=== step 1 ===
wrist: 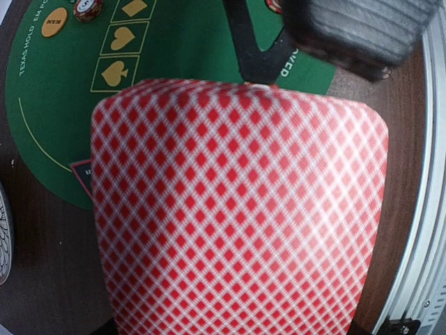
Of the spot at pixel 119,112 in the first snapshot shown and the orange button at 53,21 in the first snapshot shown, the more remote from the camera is the orange button at 53,21 in the first snapshot shown.
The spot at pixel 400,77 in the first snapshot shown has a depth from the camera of 20.5 centimeters.
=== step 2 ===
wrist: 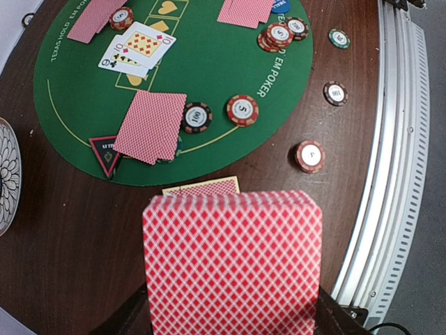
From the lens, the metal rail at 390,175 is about 30.3 centimeters away.
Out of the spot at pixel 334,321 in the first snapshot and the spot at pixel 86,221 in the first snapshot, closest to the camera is the spot at pixel 334,321 in the first snapshot.
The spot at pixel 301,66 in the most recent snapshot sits 30.9 centimeters from the camera.
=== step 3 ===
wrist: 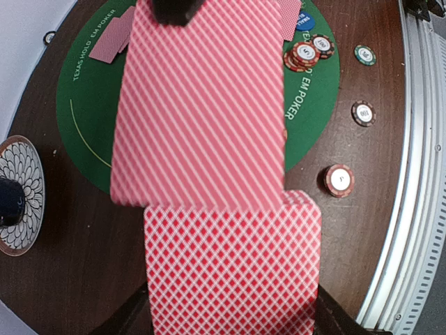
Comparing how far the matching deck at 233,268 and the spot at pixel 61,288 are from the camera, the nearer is the matching deck at 233,268.
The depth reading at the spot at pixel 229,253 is 7.7 centimeters.
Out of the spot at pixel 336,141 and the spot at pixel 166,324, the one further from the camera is the spot at pixel 336,141.
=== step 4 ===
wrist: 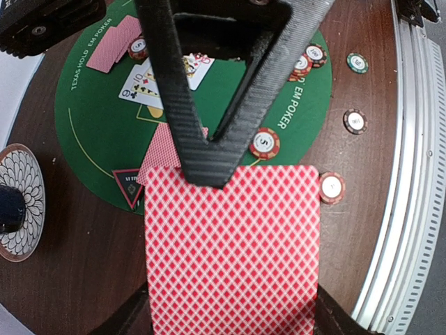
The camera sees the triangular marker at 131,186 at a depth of 29.7 centimeters.
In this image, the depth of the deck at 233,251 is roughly 7.8 centimeters.
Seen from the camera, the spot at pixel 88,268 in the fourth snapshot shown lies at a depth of 29.7 centimeters.
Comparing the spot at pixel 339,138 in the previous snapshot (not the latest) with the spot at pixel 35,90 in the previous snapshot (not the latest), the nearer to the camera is the spot at pixel 339,138 in the previous snapshot (not the latest).
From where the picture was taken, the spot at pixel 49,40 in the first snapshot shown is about 22.4 centimeters away.
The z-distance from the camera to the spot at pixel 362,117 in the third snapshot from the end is 31.0 centimeters.
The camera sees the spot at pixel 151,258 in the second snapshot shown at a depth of 7.6 centimeters.
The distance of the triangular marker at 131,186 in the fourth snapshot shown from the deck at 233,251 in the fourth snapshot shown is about 25.6 centimeters.
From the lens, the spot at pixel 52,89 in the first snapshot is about 22.6 centimeters away.
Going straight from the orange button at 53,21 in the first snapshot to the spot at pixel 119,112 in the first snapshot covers 35.4 centimeters.
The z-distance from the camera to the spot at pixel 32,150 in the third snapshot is 28.9 centimeters.
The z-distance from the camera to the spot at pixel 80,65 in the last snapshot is 34.3 centimeters.
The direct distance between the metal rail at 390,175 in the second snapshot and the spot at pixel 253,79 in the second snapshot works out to 25.2 centimeters.
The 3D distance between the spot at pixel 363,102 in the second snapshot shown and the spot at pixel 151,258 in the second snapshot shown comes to 36.2 centimeters.
